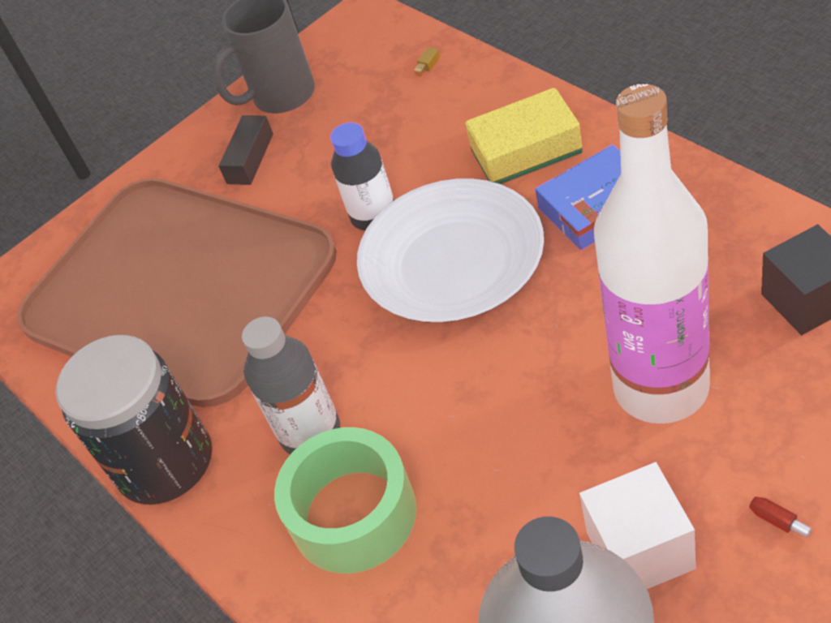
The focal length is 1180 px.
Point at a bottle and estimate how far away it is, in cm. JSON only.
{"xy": [653, 271], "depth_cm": 78.0}
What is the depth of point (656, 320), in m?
0.820
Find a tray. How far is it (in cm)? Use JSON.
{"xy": [179, 281], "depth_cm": 112.0}
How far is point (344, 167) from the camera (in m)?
1.059
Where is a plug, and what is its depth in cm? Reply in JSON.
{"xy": [778, 516], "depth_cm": 83.8}
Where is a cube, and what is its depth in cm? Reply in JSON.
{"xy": [800, 279], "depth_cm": 91.6}
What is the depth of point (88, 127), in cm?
260.0
